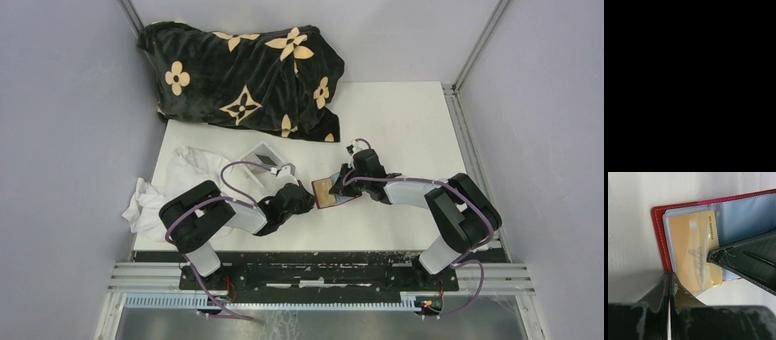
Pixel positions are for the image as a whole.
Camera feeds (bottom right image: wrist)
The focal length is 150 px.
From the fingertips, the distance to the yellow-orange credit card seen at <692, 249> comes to 34 mm.
